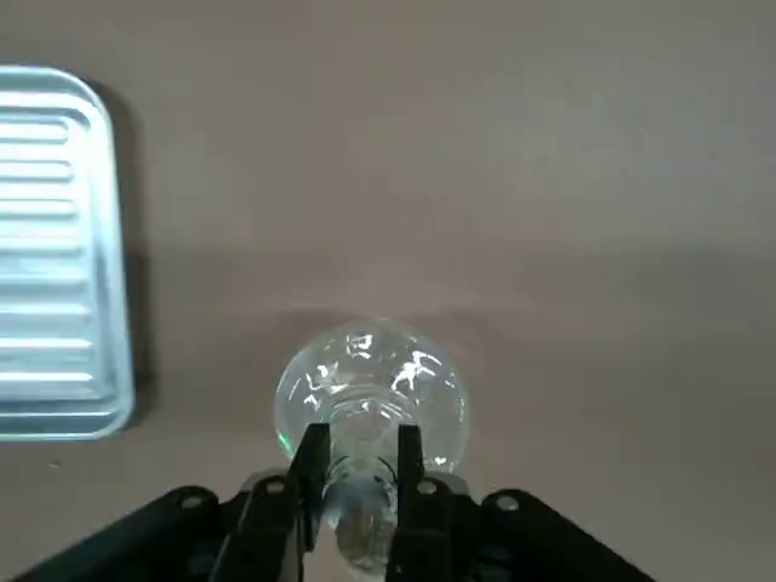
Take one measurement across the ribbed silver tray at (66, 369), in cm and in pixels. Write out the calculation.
Physical size ≈ 19.7 cm
Opposite edges: (66, 74), (66, 438)
Size in the image = 438 - 74 = 364 px
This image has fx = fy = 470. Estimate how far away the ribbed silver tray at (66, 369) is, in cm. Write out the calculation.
Distance from the camera = focal length * physical size / size in the image = 470 * 19.7 / 364 = 25.4 cm
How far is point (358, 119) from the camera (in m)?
0.254
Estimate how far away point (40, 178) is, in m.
0.250
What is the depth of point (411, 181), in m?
0.262
